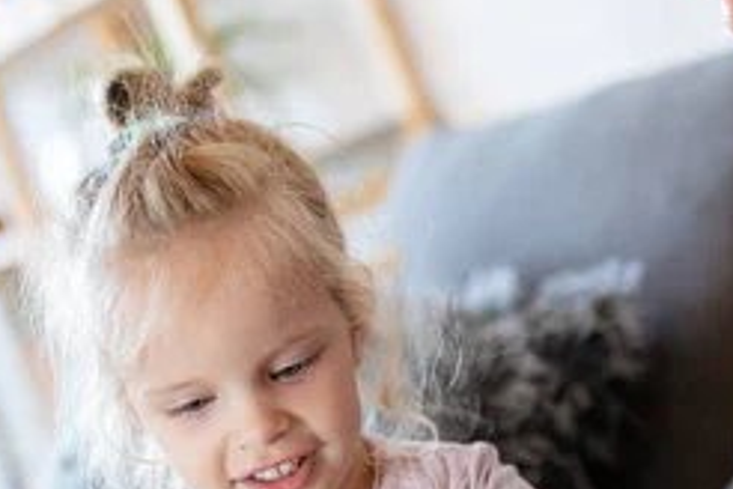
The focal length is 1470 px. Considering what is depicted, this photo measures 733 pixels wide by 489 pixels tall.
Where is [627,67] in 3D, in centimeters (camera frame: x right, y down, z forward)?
(39, -27, 219)

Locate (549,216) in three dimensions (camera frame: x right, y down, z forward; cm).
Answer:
(21, -3, 168)

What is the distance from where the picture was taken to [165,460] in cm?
124

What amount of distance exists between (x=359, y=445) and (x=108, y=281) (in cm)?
24

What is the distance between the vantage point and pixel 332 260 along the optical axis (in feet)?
3.84

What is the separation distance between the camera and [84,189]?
1.19 metres

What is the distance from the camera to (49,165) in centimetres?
333

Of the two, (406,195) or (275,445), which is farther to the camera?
(406,195)

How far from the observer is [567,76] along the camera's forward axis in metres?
2.35

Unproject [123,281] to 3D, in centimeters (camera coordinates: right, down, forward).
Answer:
(-18, 3, 112)

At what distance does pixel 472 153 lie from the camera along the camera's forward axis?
6.33ft

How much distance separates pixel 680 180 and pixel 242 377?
2.03 feet

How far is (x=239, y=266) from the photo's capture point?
1.09 m

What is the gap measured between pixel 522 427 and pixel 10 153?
2.24 metres

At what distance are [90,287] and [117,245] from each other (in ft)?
0.15

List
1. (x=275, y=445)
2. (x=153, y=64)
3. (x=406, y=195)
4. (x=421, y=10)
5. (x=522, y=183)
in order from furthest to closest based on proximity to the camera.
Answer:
(x=421, y=10), (x=406, y=195), (x=522, y=183), (x=153, y=64), (x=275, y=445)

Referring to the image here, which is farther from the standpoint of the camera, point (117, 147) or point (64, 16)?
point (64, 16)

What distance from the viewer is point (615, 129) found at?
64.6 inches

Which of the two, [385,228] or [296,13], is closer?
[385,228]

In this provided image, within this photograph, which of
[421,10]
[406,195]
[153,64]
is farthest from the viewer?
[421,10]

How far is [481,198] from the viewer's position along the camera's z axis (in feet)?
5.97

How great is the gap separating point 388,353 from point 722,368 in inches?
13.3

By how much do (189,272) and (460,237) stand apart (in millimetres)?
769
